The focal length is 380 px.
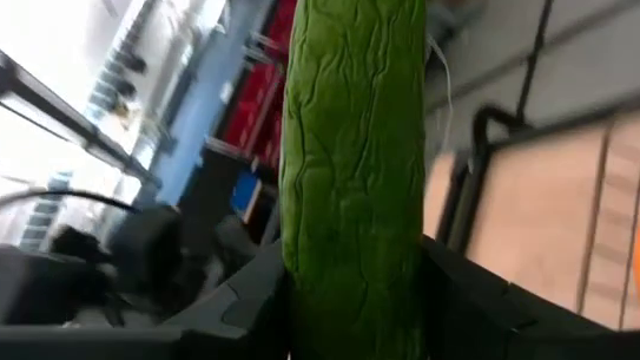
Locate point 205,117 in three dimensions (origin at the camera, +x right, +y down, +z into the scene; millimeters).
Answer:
(-1390, -757, 4603)

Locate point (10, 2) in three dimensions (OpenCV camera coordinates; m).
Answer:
(-2.090, -1.191, 2.516)

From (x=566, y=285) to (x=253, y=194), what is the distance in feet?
13.257

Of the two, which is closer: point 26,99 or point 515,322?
point 515,322

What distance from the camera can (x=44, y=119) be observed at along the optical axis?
2093mm

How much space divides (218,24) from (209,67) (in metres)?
0.568

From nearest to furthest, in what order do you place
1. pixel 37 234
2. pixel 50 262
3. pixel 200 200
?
pixel 50 262 → pixel 37 234 → pixel 200 200

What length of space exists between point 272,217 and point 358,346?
14.323 ft

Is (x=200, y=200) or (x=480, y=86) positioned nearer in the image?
(x=480, y=86)

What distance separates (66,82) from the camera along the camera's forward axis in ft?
11.151

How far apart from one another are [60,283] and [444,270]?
0.300m

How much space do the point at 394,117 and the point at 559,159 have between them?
522mm

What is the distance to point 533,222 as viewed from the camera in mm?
508

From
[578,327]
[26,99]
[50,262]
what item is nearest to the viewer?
[578,327]

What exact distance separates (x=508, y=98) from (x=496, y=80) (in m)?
0.230

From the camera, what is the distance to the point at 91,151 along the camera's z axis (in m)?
2.900

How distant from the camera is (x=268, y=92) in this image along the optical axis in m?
4.525

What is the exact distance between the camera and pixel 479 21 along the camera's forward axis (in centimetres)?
282.1

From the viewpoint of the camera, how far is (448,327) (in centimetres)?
7.9

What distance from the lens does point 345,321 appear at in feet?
0.266

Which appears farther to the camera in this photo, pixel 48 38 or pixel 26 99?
pixel 48 38

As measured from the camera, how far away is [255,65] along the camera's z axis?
15.133 feet

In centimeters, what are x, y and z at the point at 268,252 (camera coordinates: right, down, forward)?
(-1.2, 1.7, 9.1)
